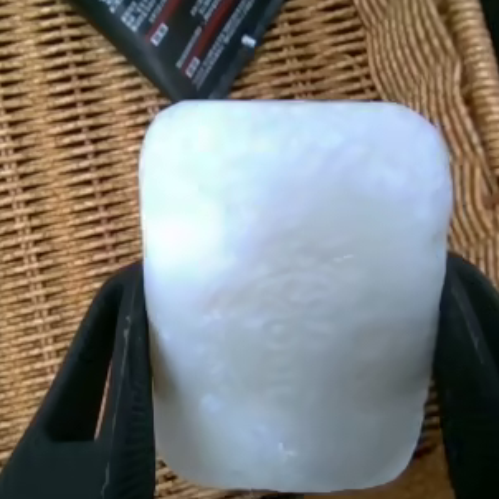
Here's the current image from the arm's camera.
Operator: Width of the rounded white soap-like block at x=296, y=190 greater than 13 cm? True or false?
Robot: False.
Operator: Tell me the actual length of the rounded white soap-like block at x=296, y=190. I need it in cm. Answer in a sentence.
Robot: The real-world length of the rounded white soap-like block at x=296, y=190 comes to approximately 8.4 cm.
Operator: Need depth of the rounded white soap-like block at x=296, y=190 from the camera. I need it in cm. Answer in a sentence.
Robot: The rounded white soap-like block at x=296, y=190 lies at roughly 10.1 cm from the camera.
